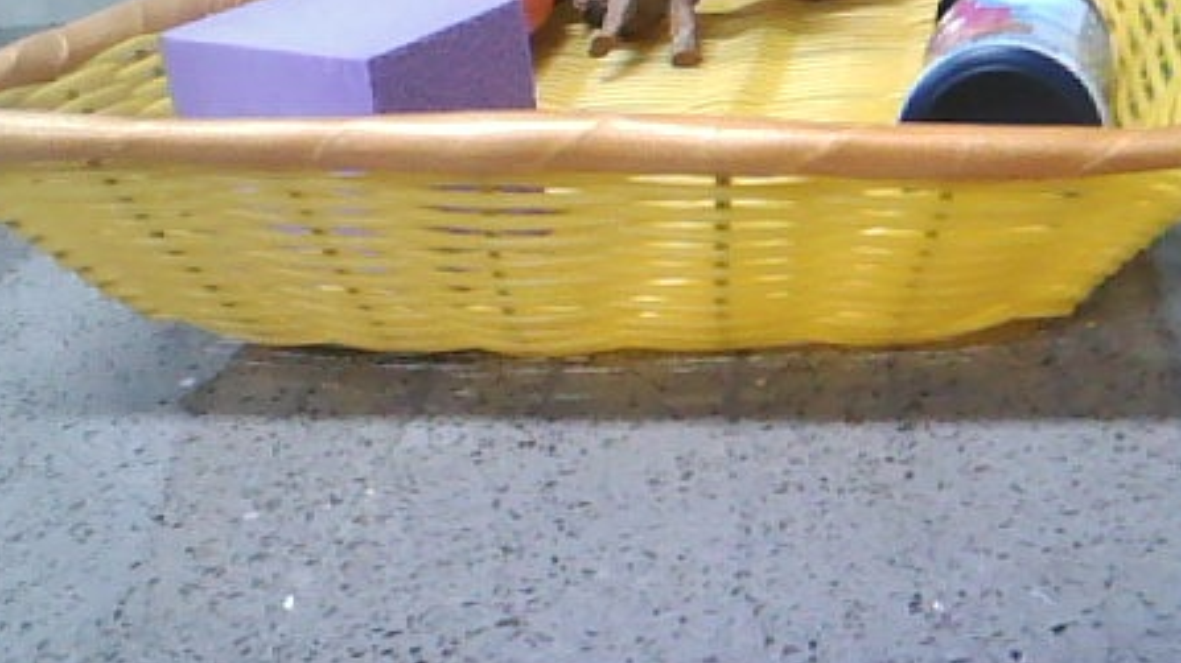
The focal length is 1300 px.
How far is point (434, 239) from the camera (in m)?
0.260
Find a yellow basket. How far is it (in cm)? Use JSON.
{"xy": [743, 199], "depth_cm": 24.1}
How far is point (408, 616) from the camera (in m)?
0.233
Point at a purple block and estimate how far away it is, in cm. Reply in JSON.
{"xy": [334, 46], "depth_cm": 28.0}
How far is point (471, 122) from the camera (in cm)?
23.8
